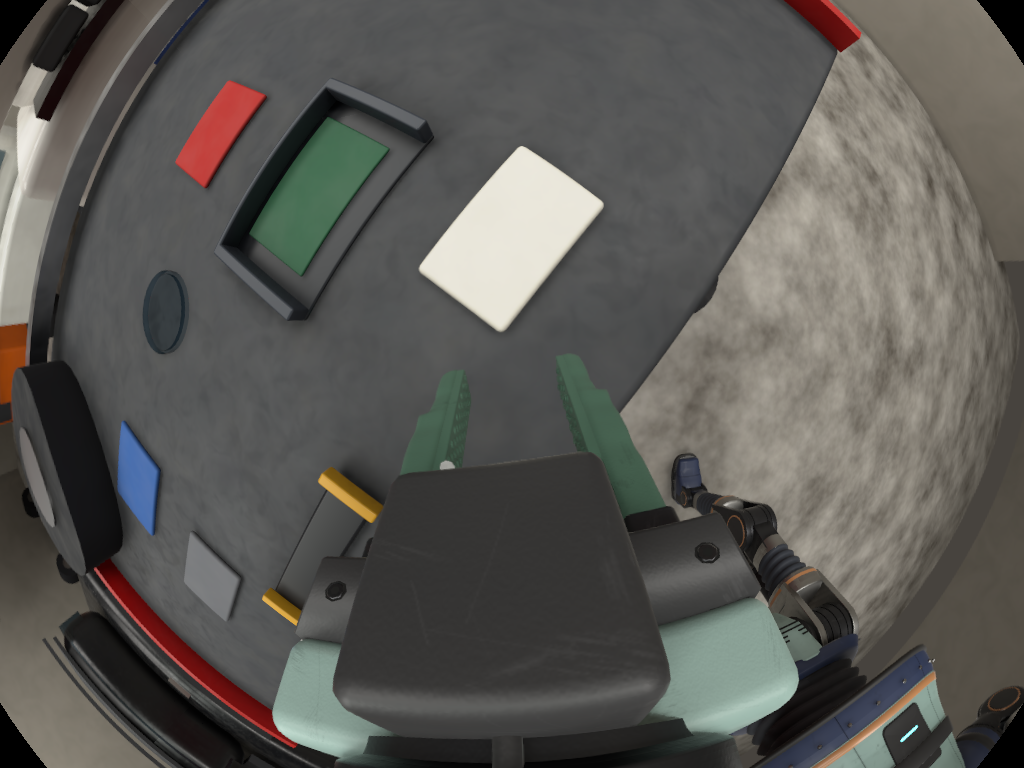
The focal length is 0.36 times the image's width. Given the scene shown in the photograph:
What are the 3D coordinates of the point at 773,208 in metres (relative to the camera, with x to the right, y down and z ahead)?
(1.011, -0.679, 1.035)

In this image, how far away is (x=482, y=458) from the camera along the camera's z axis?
0.246 m

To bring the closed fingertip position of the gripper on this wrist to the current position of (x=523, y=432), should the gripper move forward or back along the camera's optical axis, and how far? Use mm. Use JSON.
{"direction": "forward", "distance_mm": 73}

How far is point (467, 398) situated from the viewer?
0.531 ft

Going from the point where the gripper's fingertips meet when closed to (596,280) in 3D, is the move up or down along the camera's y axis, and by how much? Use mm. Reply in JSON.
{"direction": "up", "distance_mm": 64}

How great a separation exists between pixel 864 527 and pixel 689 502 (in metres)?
1.505

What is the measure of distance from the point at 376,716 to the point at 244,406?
1.003 feet

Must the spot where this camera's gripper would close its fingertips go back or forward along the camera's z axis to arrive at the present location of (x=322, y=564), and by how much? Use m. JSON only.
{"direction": "back", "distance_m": 0.108}

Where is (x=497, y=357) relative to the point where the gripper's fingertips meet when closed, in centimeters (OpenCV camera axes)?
(-1.0, -1.5, 6.5)

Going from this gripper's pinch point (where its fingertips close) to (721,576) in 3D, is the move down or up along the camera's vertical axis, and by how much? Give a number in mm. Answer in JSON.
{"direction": "down", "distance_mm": 34}

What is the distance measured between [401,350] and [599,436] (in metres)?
0.168

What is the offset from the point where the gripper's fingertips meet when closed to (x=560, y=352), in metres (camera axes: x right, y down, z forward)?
(0.031, -0.018, 0.064)

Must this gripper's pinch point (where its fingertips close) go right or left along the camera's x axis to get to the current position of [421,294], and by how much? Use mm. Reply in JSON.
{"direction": "left", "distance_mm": 59}

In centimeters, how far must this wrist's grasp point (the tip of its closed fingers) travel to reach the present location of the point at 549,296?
8.2

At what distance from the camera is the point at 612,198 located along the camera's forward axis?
215mm

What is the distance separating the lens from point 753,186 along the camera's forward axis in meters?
0.207

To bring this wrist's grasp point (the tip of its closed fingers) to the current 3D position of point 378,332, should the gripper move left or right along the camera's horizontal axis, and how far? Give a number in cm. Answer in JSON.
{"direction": "left", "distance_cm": 9.0}

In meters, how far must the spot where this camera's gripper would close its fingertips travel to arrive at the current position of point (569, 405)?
0.044

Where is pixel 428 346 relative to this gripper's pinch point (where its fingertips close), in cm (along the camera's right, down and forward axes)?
(-5.5, -2.2, 6.5)

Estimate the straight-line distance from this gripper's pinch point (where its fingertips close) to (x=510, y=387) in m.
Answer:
0.069
